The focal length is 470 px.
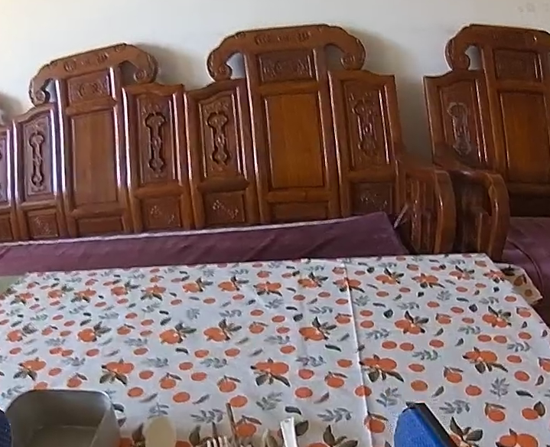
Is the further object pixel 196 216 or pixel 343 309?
pixel 196 216

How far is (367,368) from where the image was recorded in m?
0.560

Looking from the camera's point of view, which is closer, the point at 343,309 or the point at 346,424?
the point at 346,424

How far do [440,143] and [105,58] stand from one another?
1.188 metres

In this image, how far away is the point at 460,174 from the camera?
42.92 inches

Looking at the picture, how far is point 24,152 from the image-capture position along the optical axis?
1.624 m

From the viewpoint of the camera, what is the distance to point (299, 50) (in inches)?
58.92

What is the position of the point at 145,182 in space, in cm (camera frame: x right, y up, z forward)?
(-44.1, 14.6, 157.9)

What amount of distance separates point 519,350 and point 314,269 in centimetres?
41.0

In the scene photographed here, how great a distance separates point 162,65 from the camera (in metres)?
1.581

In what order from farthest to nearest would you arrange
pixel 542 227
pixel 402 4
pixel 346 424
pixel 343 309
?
pixel 402 4
pixel 542 227
pixel 343 309
pixel 346 424

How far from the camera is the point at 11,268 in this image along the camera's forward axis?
4.326 feet

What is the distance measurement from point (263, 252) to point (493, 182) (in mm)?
634

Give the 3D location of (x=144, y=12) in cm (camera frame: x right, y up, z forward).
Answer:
(-43.7, 77.1, 153.3)

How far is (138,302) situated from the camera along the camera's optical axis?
2.562 feet

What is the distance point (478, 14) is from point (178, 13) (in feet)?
3.458

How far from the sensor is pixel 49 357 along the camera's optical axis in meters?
0.616

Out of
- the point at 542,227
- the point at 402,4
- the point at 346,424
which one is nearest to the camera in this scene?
the point at 346,424

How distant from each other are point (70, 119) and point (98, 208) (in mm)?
355

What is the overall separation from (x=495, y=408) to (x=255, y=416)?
10.82 inches

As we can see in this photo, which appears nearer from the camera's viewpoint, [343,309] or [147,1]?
[343,309]

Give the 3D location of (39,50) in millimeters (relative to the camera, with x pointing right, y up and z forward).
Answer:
(-882, 704, 1584)

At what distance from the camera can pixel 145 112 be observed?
61.74 inches
